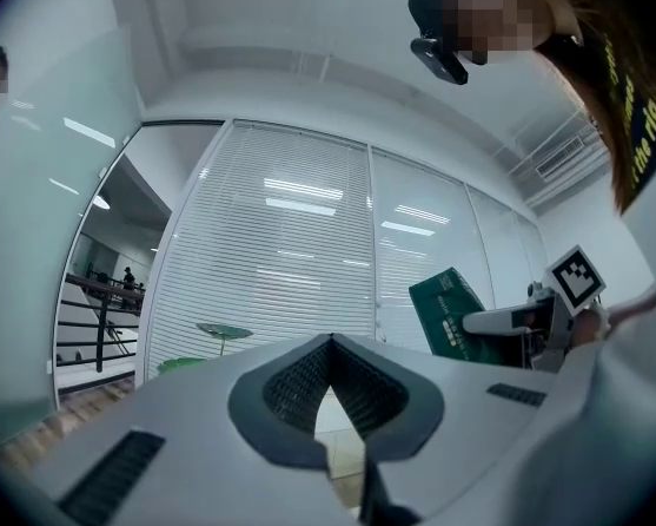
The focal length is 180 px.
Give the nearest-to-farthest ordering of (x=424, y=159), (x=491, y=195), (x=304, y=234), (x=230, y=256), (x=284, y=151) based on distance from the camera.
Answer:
(x=230, y=256), (x=304, y=234), (x=284, y=151), (x=424, y=159), (x=491, y=195)

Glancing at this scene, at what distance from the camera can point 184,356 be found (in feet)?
2.114

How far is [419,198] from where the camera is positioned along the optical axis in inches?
49.74

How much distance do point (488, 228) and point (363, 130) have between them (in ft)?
5.104

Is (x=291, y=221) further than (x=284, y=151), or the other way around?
(x=284, y=151)

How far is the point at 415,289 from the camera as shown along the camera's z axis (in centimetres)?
22.3

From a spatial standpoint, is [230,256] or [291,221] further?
[291,221]

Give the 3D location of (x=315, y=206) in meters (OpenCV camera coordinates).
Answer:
(-0.078, -0.335, 1.028)

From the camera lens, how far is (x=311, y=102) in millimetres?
1290

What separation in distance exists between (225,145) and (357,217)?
107.0 centimetres

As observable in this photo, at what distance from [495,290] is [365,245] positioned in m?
1.272

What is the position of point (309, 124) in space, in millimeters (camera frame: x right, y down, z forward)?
(-156, -1104, 1180)

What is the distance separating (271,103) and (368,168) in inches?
41.47

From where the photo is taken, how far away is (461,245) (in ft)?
4.026

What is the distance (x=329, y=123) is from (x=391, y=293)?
55.85 inches

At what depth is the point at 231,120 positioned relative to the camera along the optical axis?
3.394 ft

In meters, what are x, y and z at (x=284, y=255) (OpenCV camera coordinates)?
(-0.226, -0.039, 0.905)

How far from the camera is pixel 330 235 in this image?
0.998 m

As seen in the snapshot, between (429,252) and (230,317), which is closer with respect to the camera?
(230,317)

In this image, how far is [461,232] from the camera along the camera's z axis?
1.272 m

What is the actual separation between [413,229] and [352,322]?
30.11 inches

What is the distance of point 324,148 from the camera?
1200mm

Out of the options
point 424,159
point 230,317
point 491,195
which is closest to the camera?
point 230,317
